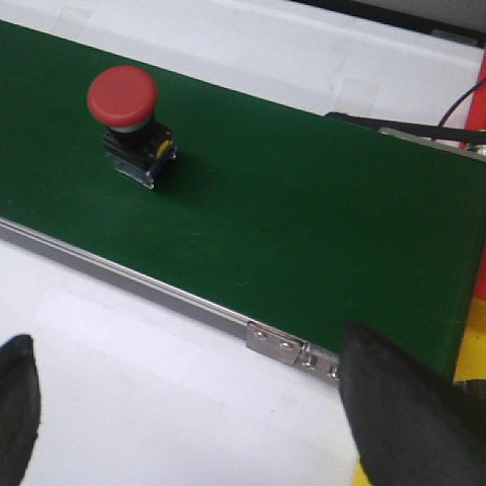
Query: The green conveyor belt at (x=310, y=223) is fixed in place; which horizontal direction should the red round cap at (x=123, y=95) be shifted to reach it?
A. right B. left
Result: A.
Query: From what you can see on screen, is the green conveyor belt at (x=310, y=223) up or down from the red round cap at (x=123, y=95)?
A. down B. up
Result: A.
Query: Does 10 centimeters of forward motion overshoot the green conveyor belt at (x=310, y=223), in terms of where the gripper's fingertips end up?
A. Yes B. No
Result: B.
